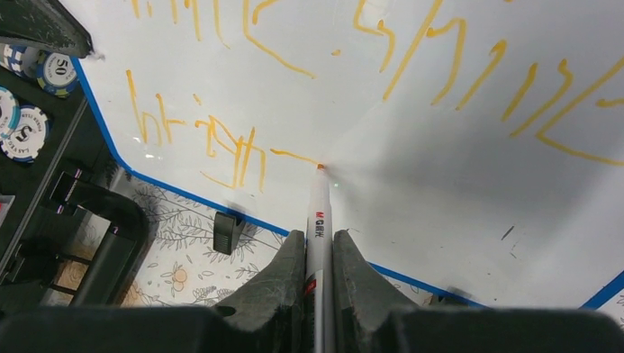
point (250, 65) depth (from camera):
6in
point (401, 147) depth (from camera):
6in
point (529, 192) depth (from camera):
6in
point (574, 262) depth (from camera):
6in
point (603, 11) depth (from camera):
4in
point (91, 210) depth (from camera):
11in
